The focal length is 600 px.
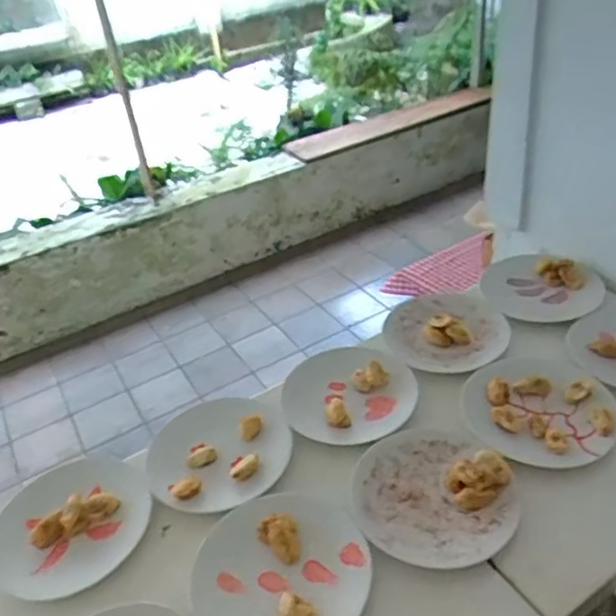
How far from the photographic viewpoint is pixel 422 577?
65.8 cm

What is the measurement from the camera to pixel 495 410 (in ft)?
2.71

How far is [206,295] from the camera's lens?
2548 mm

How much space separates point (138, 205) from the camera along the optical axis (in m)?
2.40

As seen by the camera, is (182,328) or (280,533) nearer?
(280,533)

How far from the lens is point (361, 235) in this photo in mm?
2747

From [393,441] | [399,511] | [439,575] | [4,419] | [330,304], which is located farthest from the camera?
[330,304]

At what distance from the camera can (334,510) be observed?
0.73 m

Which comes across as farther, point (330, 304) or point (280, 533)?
point (330, 304)

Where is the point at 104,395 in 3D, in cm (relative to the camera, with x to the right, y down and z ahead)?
(-71.1, 30.6, 208.5)

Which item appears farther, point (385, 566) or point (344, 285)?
point (344, 285)

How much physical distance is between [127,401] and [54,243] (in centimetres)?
73.8

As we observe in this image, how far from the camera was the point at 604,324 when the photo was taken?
0.95 metres

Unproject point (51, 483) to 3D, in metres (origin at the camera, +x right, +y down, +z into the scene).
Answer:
(-0.348, 0.238, 0.813)

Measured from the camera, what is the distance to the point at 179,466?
846 millimetres

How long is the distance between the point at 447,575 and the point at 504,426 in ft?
0.77

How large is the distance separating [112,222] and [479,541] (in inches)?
78.57

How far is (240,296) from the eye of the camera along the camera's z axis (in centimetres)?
244.6

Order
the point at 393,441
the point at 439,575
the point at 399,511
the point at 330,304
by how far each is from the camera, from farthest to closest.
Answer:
the point at 330,304
the point at 393,441
the point at 399,511
the point at 439,575

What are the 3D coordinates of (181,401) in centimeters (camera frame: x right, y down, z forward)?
(-42.7, 31.5, 201.8)

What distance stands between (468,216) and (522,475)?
937mm

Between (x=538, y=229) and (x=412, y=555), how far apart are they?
0.67 metres

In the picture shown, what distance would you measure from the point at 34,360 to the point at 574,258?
1.94 m
